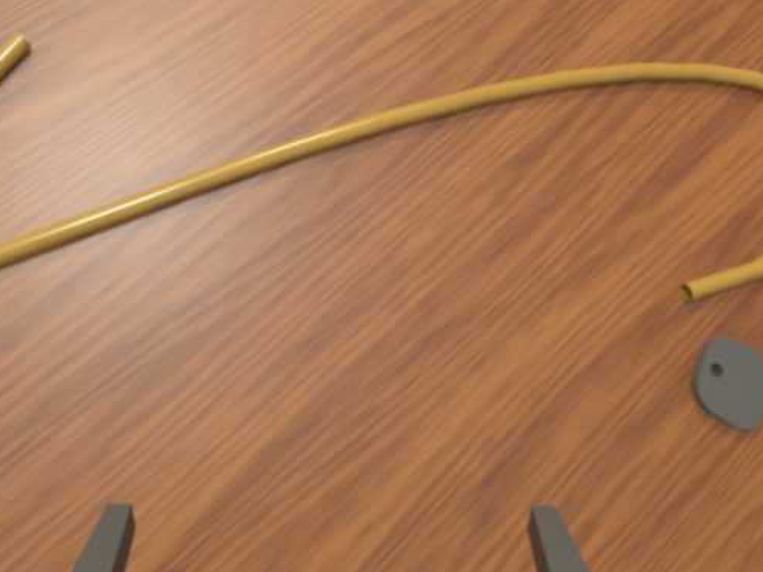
- Which way, up or down in its own camera frame, should the end effector shift to point directly at the surface at <193, 128>? Format: JSON
- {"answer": "up"}
- Tell me whether the key at <734, 383> sits left of the fingers. Format: JSON
- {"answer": false}
- Tell me the end-effector-frame translation to the surface at <620, 108>. Measure in mm. Format: JSON Use signs: + is right and up and forward.
- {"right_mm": 88, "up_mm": 18, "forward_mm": 129}
- What's the along-axis gap between the gripper tips and the key at <734, 383>? Measure in mm. Format: JSON
- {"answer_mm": 71}
- What side-to-side motion aligns the claw with the surface at <193, 128>? Measure in mm. Format: JSON Use signs: + is right.
- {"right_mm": -38}
